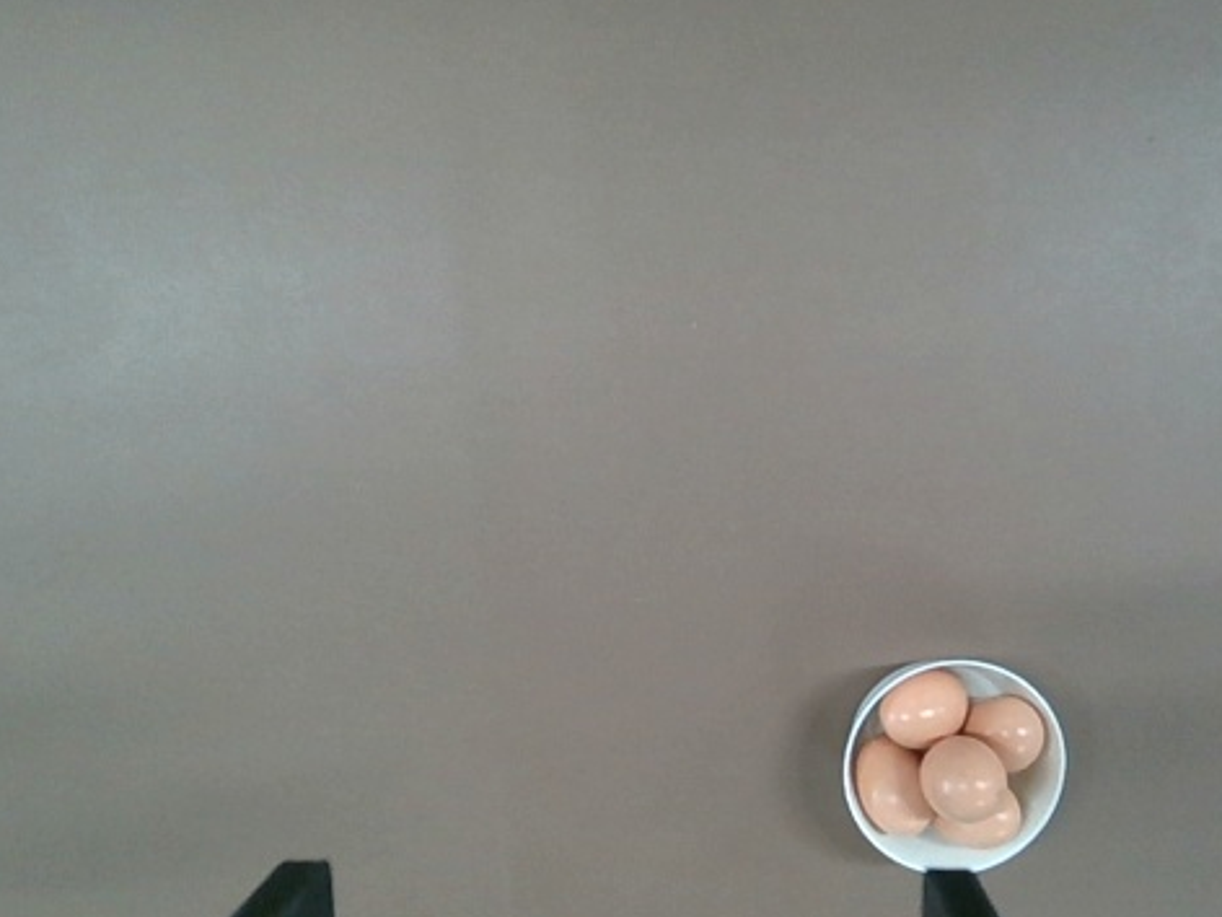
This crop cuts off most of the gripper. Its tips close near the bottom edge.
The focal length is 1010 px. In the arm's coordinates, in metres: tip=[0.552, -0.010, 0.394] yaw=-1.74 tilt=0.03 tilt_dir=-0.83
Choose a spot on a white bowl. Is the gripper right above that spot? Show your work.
White bowl: pixel (1039, 786)
Going straight down, the gripper lands at: (664, 566)
Offset right in the image ≈ 0.203 m
Offset up in the image ≈ -0.121 m
Image right, in the arm's axes = (cos(yaw), sin(yaw)) = (cos(-1.74), sin(-1.74)) = (-0.168, -0.986)
Image up, in the arm's axes = (-sin(yaw), cos(yaw)) = (0.986, -0.168)
Move = offset right × image right + offset up × image up = 0.203 × (-0.168, -0.986) + (-0.121) × (0.986, -0.168) = (-0.153, -0.180) m
New position = tip + move = (0.552, -0.010) + (-0.153, -0.180) = (0.399, -0.190) m
Distance to move = √((-0.153)² + (-0.180)²) = 0.236 m
Lined up (within 0.02 m)? 0.236 ≥ 0.02, so no
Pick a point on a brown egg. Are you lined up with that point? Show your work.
Brown egg: pixel (922, 713)
Going straight down, the gripper lands at: (664, 566)
Offset right in the image ≈ 0.135 m
Offset up in the image ≈ -0.074 m
Image right, in the arm's axes = (cos(yaw), sin(yaw)) = (cos(-1.74), sin(-1.74)) = (-0.168, -0.986)
Image up, in the arm's axes = (-sin(yaw), cos(yaw)) = (0.986, -0.168)
Move = offset right × image right + offset up × image up = 0.135 × (-0.168, -0.986) + (-0.074) × (0.986, -0.168) = (-0.096, -0.121) m
New position = tip + move = (0.552, -0.010) + (-0.096, -0.121) = (0.456, -0.131) m
Distance to move = √((-0.096)² + (-0.121)²) = 0.154 m
Lined up (within 0.02 m)? 0.154 ≥ 0.02, so no
